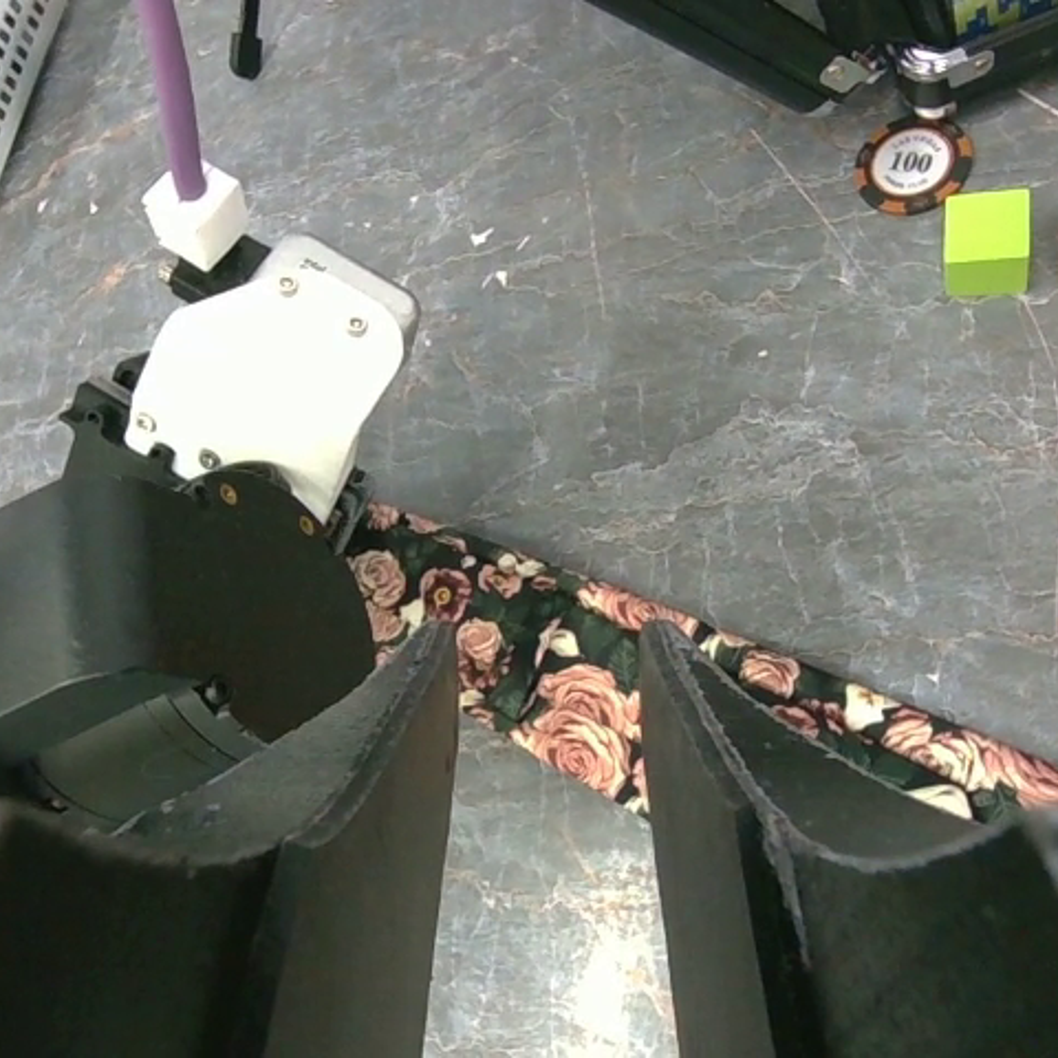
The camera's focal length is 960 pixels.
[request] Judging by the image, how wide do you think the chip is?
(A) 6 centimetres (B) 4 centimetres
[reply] (B)
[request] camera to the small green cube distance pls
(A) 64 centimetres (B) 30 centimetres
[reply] (B)
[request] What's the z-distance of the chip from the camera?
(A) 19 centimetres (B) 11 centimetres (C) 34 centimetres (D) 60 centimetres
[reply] (C)
